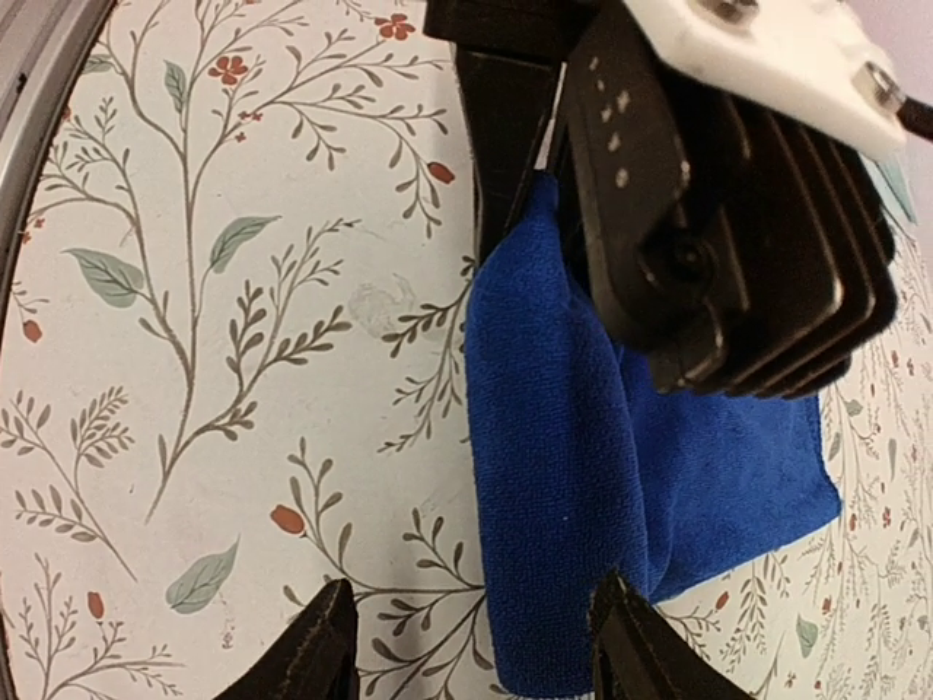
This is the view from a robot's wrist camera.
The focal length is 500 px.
Measured from the fingertips, the royal blue towel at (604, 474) is 1.9 inches away.
